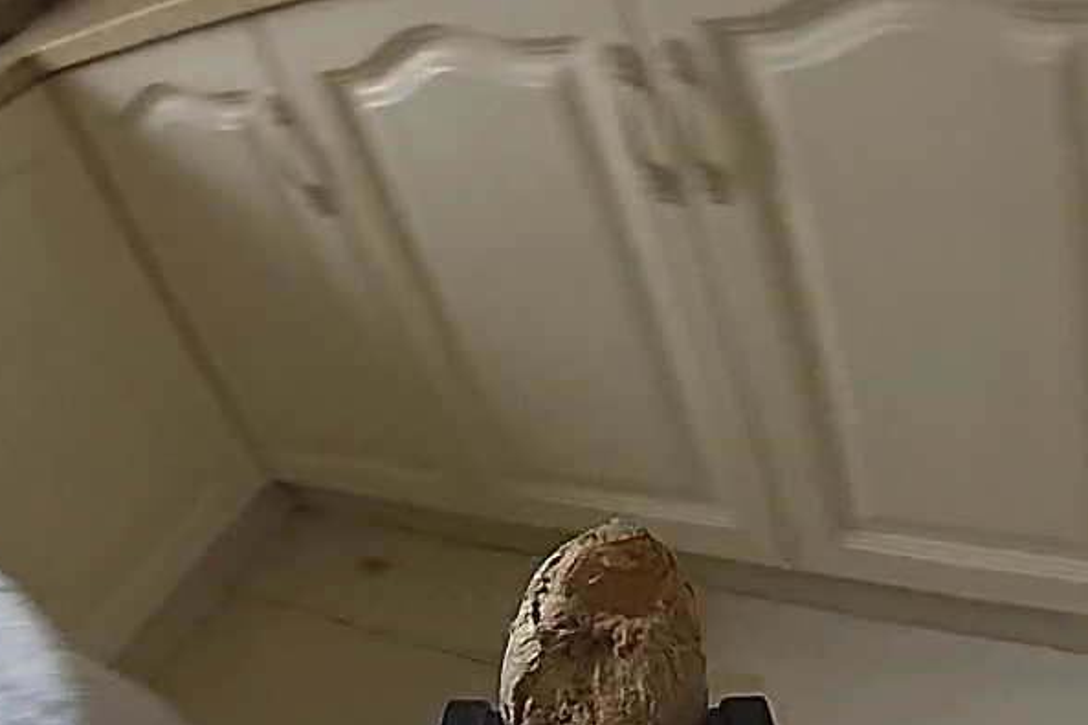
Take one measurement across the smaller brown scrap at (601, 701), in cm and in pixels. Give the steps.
Real size ≈ 2.2 cm
Edge pixels: (500, 716), (709, 687)
Apparent size = √((709 − 500)² + (716 − 687)²) = 211 px
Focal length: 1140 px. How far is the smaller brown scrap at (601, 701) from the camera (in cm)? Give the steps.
Distance from the camera = focal length × real size ÷ apparent size = 1140 × 2.2 ÷ 211 = 11.9 cm
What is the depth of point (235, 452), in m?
1.463
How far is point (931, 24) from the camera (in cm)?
67.3
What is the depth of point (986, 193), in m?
0.743
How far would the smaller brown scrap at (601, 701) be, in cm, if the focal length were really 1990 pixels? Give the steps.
Distance from the camera = focal length × real size ÷ apparent size = 1990 × 2.2 ÷ 211 = 20.7 cm
